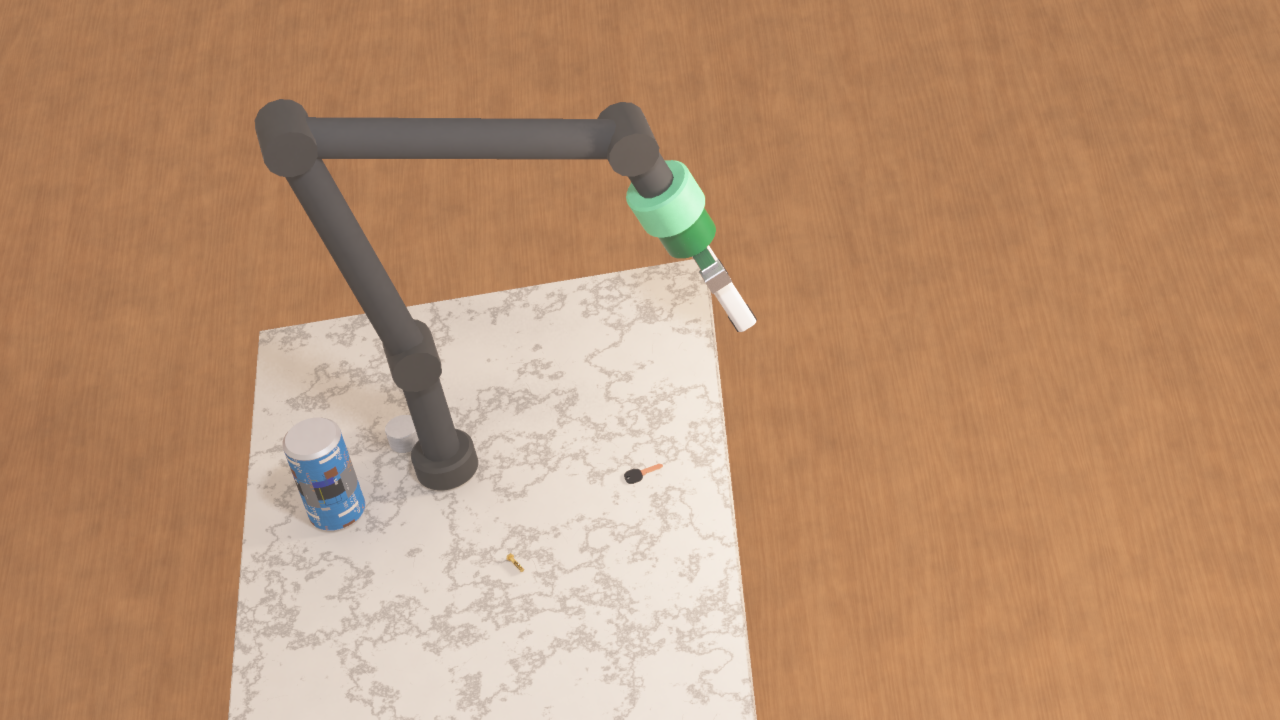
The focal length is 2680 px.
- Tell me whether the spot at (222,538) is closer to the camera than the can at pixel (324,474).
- No.
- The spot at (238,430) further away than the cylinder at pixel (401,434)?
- Yes.
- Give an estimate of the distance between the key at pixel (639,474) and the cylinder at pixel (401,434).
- 0.29 m.
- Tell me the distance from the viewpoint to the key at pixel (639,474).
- 2.99 m.
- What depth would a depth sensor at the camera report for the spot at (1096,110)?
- 4.52 m.
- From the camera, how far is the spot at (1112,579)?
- 3.76 m.
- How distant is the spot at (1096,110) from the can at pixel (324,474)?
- 2.00 m.
